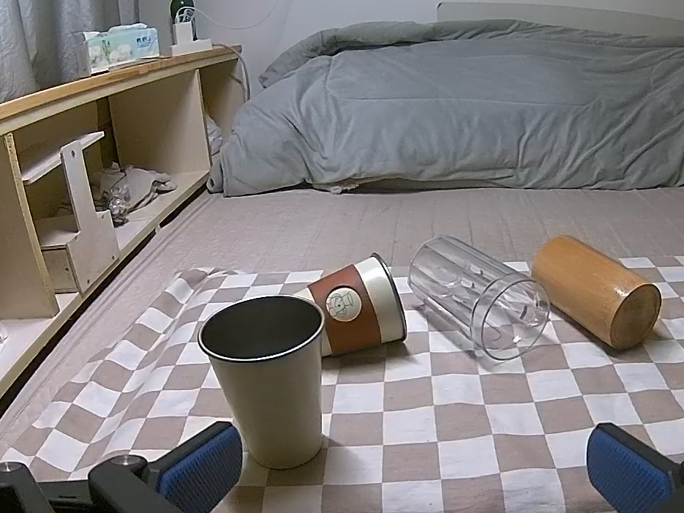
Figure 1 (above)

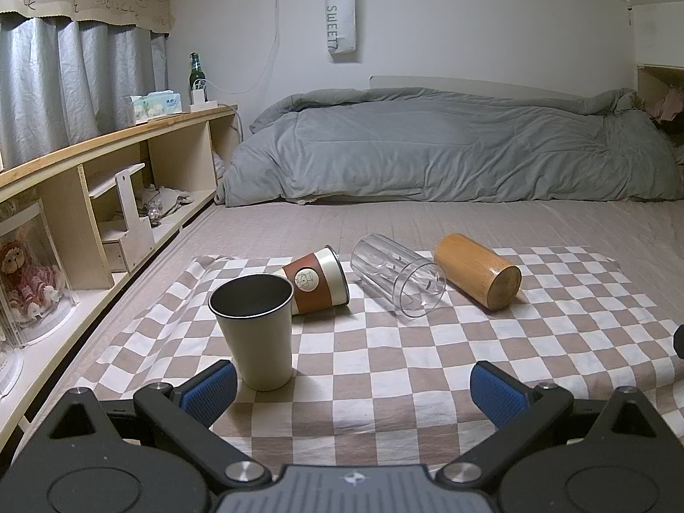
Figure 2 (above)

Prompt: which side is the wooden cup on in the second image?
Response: right

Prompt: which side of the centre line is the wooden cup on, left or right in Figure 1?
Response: right

